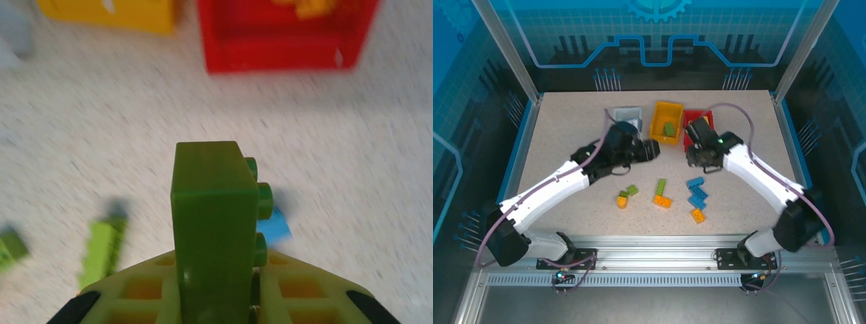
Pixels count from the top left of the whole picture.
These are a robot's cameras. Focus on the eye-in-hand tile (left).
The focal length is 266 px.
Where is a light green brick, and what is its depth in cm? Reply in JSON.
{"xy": [101, 251], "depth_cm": 22.5}
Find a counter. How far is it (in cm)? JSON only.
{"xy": [351, 168], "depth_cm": 23.6}
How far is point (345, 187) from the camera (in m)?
0.236
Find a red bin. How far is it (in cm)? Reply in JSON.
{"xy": [284, 47], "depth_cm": 20.0}
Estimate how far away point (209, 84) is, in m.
0.248
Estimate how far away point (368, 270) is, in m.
0.234
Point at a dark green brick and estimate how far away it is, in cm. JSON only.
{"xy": [213, 216], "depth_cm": 5.6}
